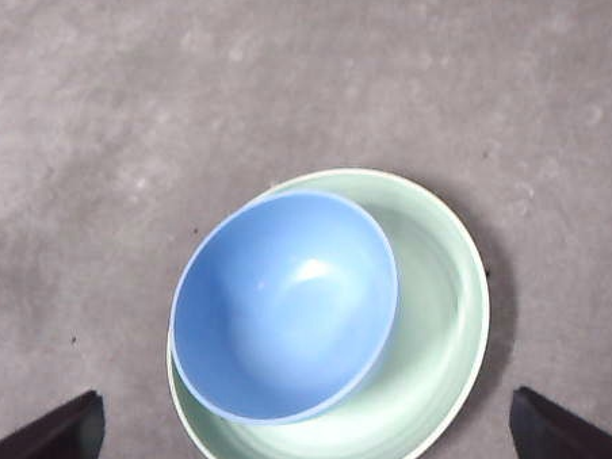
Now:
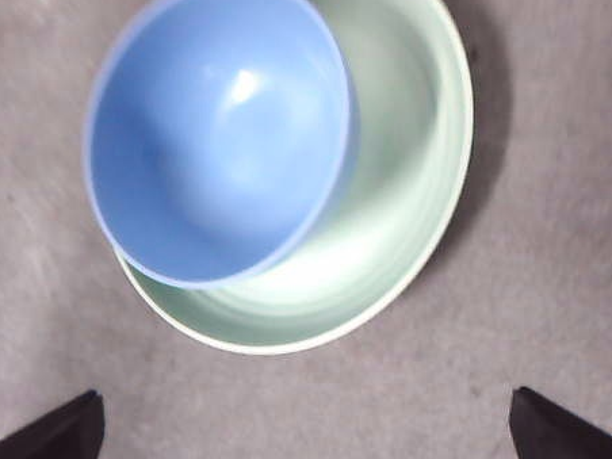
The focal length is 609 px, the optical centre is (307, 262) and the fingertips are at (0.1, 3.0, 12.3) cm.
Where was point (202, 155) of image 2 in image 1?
[263, 320]
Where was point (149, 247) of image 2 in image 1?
[210, 381]
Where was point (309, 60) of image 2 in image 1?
[366, 260]
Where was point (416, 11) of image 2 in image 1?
[447, 235]
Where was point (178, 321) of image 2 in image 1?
[215, 457]
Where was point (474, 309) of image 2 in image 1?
out of view
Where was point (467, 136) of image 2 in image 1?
[485, 330]
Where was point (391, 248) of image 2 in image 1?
[413, 418]
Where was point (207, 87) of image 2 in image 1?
[279, 268]
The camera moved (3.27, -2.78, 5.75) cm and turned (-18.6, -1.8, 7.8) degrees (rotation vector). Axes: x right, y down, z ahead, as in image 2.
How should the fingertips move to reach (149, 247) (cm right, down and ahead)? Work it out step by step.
In image 1: (210, 381)
Lens distortion: small
With the camera's turn undone = (210, 381) rotated by (18.6, 1.8, -7.8) degrees = (234, 192)
Parallax in x = 234 - 149 = 85 px
Pixels from centre = 234 - 307 = -73 px
Depth = (focal length × move right - pixels from centre × move ahead) / parallax = (609 × 3.27 - (-73) × 5.75) / 85 = (1991.43 - (-419.75)) / 85 = 2411.18 / 85 = 28.4 cm
Right of the camera = (x - centre x) × depth / focal length = (149 - 307) × 28.4 / 609 = -7.4 cm
Down from the camera = (y - centre y) × depth / focal length = (247 - 262) × 28.4 / 609 = -0.7 cm
Offset = (right, down, depth) - fingertips = (-7.4, -0.7, 28.4) - (0.1, 3.0, 12.3) = (-7.5, -3.7, 16.1) cm
Between the fingers? no
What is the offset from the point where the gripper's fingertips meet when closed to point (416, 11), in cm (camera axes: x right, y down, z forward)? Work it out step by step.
In image 1: (447, 235)
Lens distortion: small
With the camera's turn undone = (447, 235) rotated by (18.6, 1.8, -7.8) degrees = (459, 3)
Parallax in x = 459 - 416 = 43 px
Pixels from centre = 459 - 307 = 152 px
Depth = (focal length × move right - pixels from centre × move ahead) / parallax = (609 × 3.27 - 152 × 5.75) / 43 = (1991.43 - 874) / 43 = 1117.43 / 43 = 26.0 cm
Right of the camera = (x - centre x) × depth / focal length = (416 - 307) × 26.0 / 609 = 4.7 cm
Down from the camera = (y - centre y) × depth / focal length = (11 - 262) × 26.0 / 609 = -10.7 cm
Offset = (right, down, depth) - fingertips = (4.7, -10.7, 26.0) - (0.1, 3.0, 12.3) = (4.6, -13.7, 13.7) cm
Between the fingers? no
